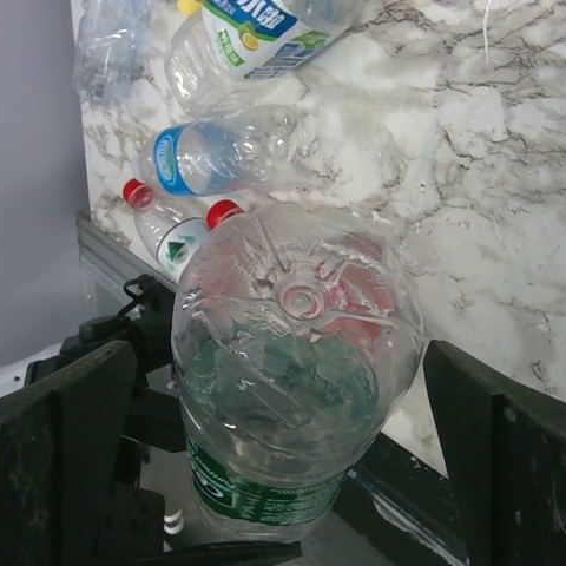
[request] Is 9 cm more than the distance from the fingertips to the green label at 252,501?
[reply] yes
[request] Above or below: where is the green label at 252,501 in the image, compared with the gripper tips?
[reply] below
